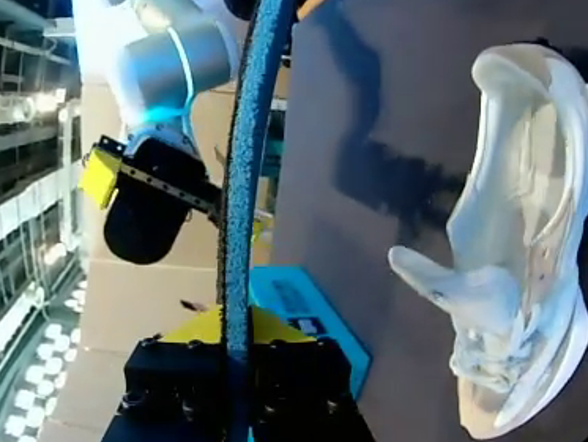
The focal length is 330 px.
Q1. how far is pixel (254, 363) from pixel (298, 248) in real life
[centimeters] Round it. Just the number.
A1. 75

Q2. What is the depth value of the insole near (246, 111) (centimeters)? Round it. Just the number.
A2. 7

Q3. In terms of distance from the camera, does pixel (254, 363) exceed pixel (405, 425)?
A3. No.

